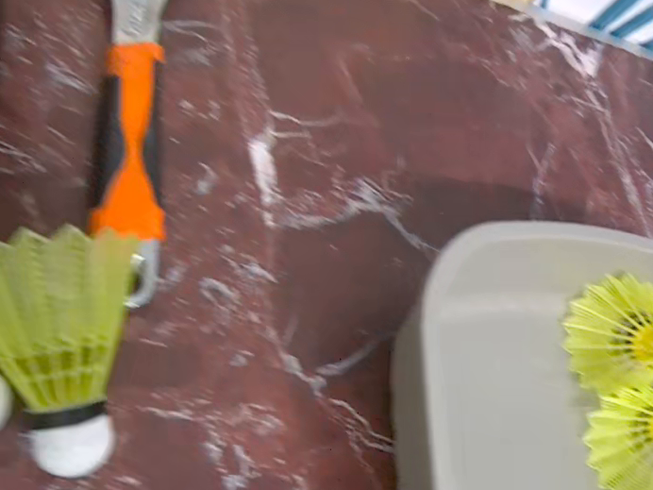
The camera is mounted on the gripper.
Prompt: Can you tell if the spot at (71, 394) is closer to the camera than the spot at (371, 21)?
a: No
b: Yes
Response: b: Yes

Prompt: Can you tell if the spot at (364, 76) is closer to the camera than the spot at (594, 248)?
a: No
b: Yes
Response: a: No

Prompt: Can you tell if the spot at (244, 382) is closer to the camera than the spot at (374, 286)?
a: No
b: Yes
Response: b: Yes

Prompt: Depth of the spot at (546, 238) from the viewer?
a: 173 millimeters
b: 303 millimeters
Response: b: 303 millimeters

